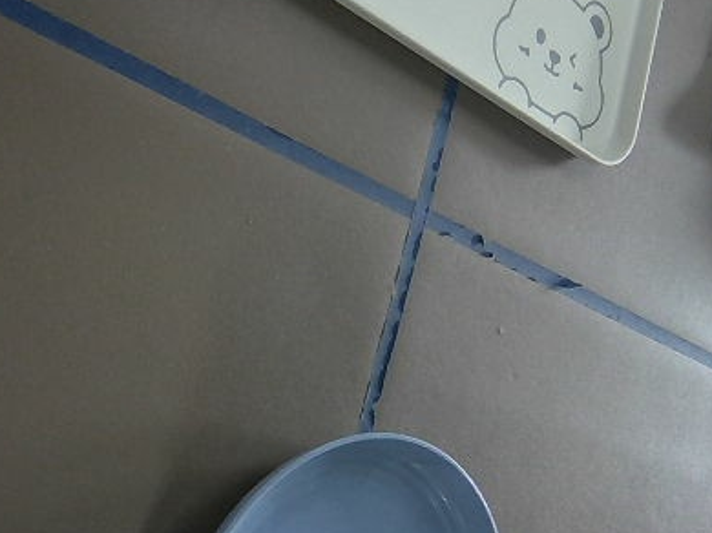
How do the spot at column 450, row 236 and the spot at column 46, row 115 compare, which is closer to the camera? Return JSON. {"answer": "spot at column 46, row 115"}
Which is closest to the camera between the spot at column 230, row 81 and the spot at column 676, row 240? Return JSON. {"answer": "spot at column 230, row 81"}
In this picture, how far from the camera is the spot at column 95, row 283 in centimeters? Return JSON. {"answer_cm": 34.2}
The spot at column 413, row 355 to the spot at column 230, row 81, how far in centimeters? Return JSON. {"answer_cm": 17.5}
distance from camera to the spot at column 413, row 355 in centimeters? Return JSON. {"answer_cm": 45.8}
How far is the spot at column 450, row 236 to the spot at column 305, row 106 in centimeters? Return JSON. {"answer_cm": 11.7}
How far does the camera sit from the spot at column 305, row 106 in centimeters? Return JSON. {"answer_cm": 40.9}
